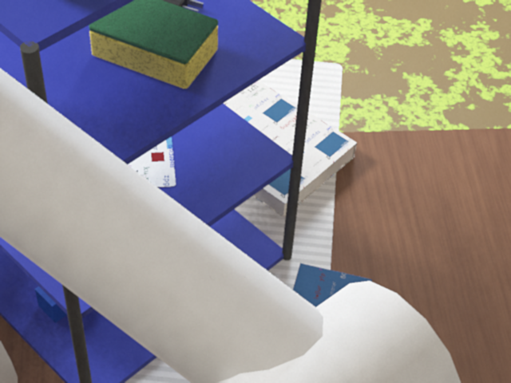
Question: From this vantage point, how far off is the surface at <336, 161>? (Unit: cm)
Answer: 137.9

Question: Camera distance of the sponge at <156, 40>? (Unit: cm)
Answer: 95.1

Question: Compute the depth of the surface at <286, 250> in camera coordinates. (Unit: cm)
Answer: 127.4

Question: Which of the surface at <374, 347> and the surface at <486, 349> is at the front, depth-wise?
Answer: surface at <374, 347>

Question: Measure the surface at <486, 349> to the surface at <286, 250>, straight line. (Unit: cm)
Answer: 27.7

